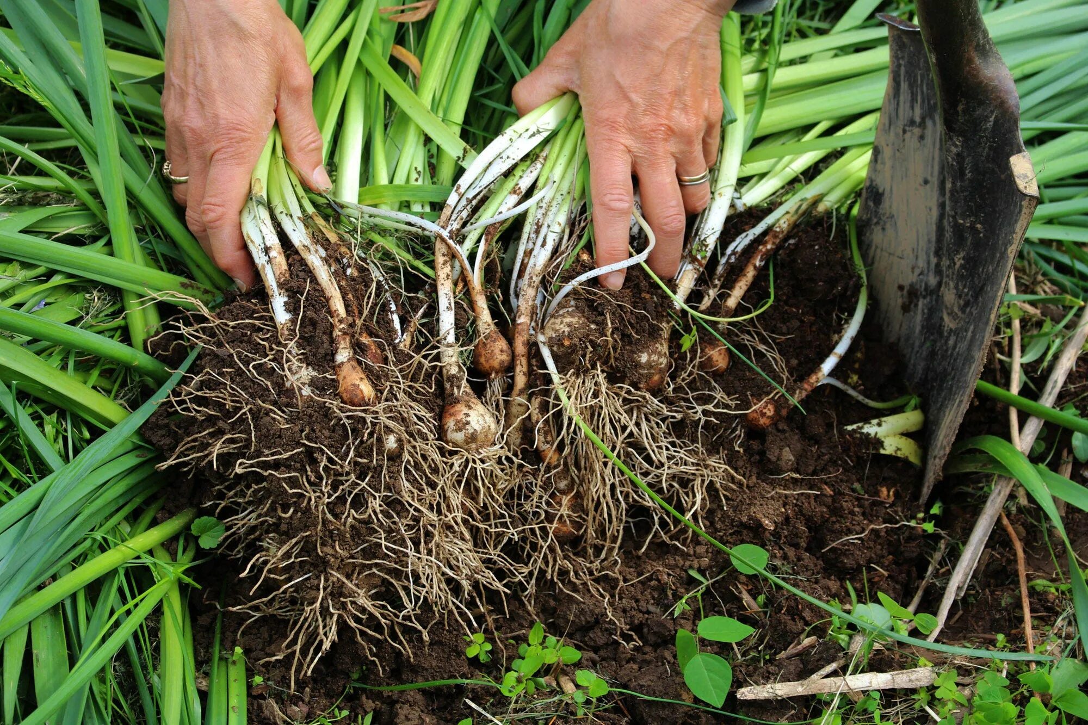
d(the bulb covered in soil at pixel 570,335, the wooden stick on ground at pixel 843,685): 0.257 meters
range to pixel 251,357: 0.623 meters
point-to-point distance pixel 298,300–pixel 251,357: 0.044 meters
the wooden stick on ground at pixel 843,685 depth from viewpoint: 0.614 meters
distance from pixel 598,459 to pixel 663,245: 0.144 meters
distance camera to the bulb covered in soil at pixel 570,335: 0.649 meters
lens-to-pixel 663,245 distance: 0.682 meters
pixel 298,300 distance from viewpoint: 0.638 meters
